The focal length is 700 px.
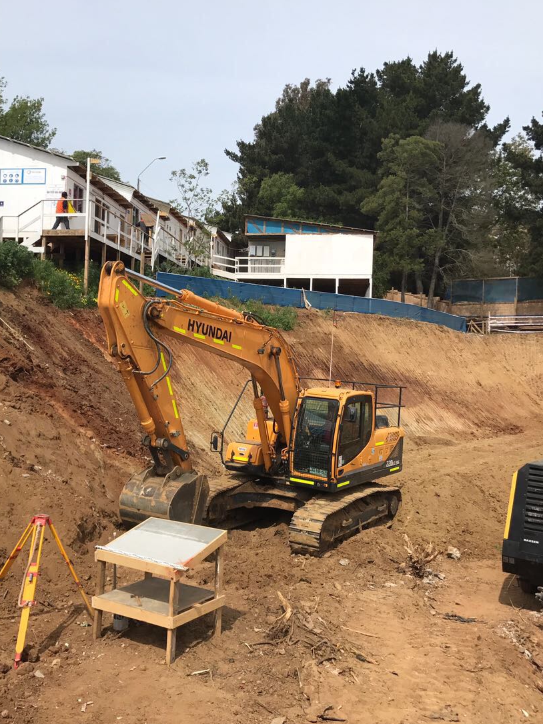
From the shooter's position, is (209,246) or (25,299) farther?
(209,246)

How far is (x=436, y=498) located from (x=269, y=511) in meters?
3.94

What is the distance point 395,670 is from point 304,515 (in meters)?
3.79

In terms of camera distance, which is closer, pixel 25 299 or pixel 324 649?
pixel 324 649

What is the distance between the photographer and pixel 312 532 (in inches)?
434

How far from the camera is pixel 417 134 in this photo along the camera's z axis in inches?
1977

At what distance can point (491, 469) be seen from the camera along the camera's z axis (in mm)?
18769

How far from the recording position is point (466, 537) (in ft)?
44.8

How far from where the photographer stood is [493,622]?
9.46 metres

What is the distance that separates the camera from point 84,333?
18.5 meters

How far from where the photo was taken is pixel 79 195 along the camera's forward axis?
25.8 metres

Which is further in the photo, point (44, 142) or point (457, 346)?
point (44, 142)

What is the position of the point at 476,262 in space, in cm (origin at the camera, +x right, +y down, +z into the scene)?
(1345, -656, 4588)

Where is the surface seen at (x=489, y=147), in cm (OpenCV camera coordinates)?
(1477, -1455, 4717)

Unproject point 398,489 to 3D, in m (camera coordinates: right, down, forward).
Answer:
(2.54, 2.55, 14.11)

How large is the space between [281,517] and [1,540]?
5.83 m

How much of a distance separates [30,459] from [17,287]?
7.86m

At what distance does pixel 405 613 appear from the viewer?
9.57 m

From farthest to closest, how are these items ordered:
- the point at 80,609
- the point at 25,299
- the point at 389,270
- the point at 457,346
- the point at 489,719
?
1. the point at 389,270
2. the point at 457,346
3. the point at 25,299
4. the point at 80,609
5. the point at 489,719

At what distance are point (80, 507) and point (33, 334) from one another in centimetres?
658

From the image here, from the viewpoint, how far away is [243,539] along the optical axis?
40.2 feet

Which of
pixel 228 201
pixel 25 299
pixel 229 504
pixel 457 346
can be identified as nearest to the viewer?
pixel 229 504

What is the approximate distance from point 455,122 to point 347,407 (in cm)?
4591
